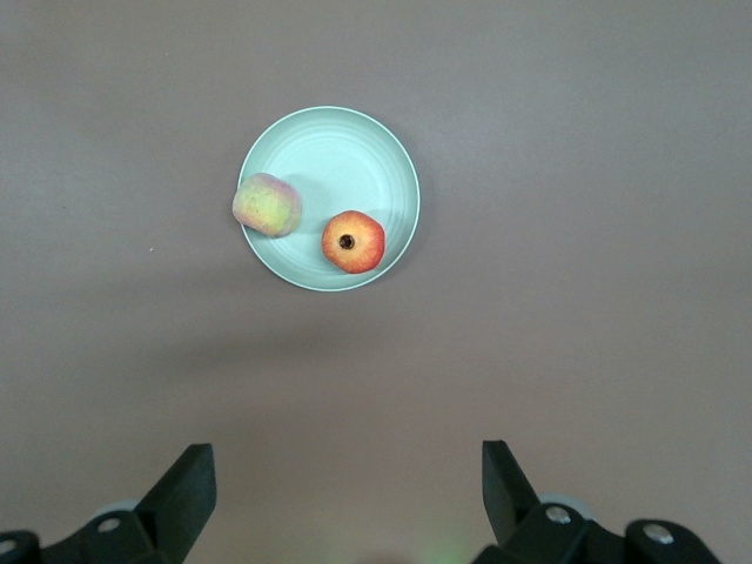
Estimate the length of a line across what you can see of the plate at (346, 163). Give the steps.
True size ≈ 22.2 cm
Opposite edges: (322, 107), (337, 290)
Apparent size = √((337 − 322)² + (290 − 107)²) = 184 px
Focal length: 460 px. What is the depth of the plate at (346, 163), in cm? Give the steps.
Distance from the camera = focal length × true size / apparent size = 460 × 22.2 / 184 = 55.5 cm
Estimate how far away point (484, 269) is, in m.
0.598
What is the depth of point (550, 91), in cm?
55.8
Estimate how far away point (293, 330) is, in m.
0.608
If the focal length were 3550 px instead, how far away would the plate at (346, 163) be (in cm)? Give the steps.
Distance from the camera = focal length × true size / apparent size = 3550 × 22.2 / 184 = 428.3 cm
